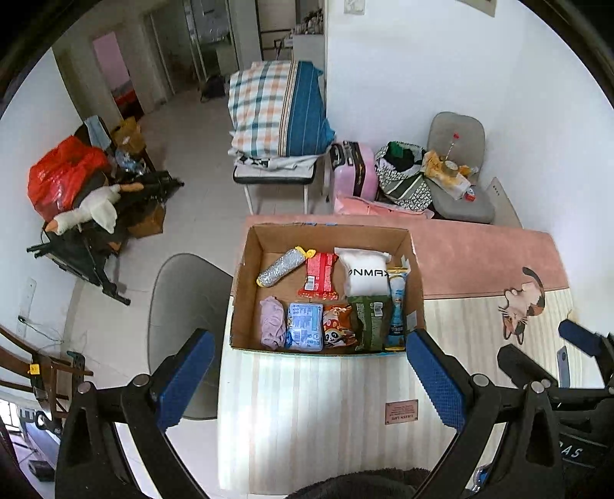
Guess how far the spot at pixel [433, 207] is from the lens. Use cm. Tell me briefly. In camera coordinates, the spot at pixel [433, 207] has a depth of 108.4 cm.
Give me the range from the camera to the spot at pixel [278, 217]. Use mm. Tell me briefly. The range from the camera to the spot at pixel [278, 217] is 631 mm.
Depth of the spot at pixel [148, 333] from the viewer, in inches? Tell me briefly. Measured from the camera, the spot at pixel [148, 333] is 13.5 in away.
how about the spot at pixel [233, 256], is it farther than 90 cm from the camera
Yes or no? yes
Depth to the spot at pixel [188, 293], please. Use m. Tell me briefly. The spot at pixel [188, 293] lies at roughly 0.472 m from the camera.
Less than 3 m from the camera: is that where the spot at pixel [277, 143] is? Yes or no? yes
